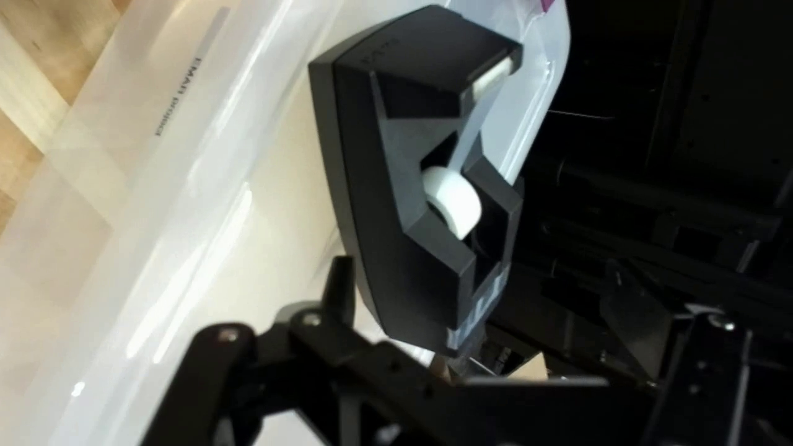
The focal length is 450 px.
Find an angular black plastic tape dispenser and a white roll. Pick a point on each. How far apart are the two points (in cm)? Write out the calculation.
Angular black plastic tape dispenser: pixel (409, 79), depth ≈ 14.4 cm
White roll: pixel (450, 191), depth ≈ 19.5 cm
Difference in the image plane ≈ 3.7 cm
Depth difference = 19.5 - 14.4 = 5.1 cm
Straight-line distance = sqrt(difference in the image plane^2 + depth difference^2) = sqrt(3.7^2 + 5.1^2) = 6.3 cm
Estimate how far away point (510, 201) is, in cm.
21.5
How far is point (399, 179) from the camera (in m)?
0.175
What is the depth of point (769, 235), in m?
0.606
